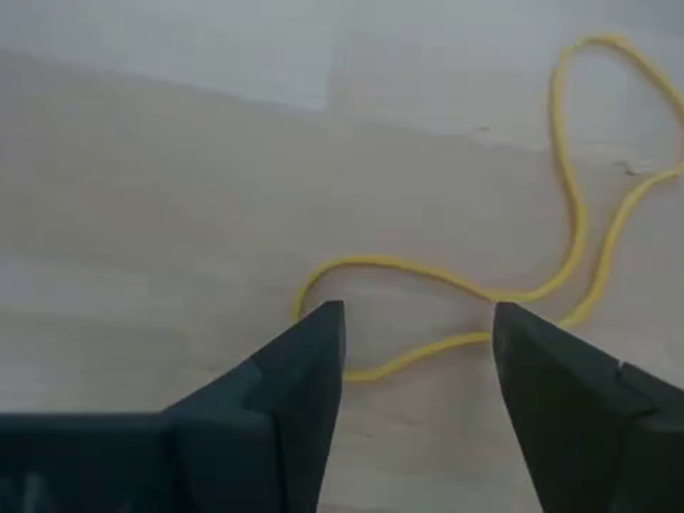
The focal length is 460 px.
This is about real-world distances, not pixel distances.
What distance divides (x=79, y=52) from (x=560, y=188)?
0.405 ft

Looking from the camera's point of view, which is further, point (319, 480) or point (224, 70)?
point (224, 70)

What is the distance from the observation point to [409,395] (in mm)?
106

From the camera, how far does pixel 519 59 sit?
12.4 cm

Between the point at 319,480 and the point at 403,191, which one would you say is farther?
the point at 403,191

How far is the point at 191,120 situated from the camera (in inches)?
4.44

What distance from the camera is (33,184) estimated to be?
10.7cm

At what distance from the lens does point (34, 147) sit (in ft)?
0.356

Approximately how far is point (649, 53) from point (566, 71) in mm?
29

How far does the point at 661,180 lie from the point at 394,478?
0.107 meters

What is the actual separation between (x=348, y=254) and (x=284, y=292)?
0.017 m

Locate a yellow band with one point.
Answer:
[590,214]

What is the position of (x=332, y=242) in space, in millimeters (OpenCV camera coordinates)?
(-2, -3, 111)

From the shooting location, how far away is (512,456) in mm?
106

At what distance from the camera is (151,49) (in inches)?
4.53

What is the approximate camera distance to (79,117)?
110 millimetres

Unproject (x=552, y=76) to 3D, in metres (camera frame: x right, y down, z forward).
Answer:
(0.058, -0.050, 0.124)

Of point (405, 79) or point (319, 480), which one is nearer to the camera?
point (319, 480)
